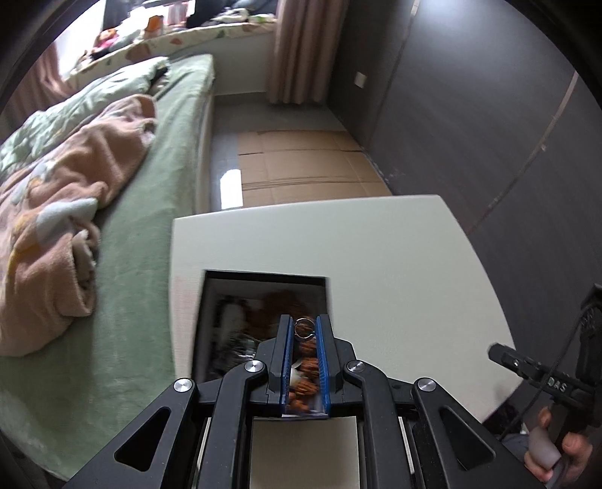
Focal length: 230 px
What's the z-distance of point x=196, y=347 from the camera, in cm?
14.9
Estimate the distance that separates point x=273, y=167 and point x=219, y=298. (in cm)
92.2
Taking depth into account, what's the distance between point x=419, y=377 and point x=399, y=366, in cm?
3.0
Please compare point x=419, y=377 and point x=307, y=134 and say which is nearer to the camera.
point x=419, y=377
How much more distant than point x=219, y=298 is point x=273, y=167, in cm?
79.0
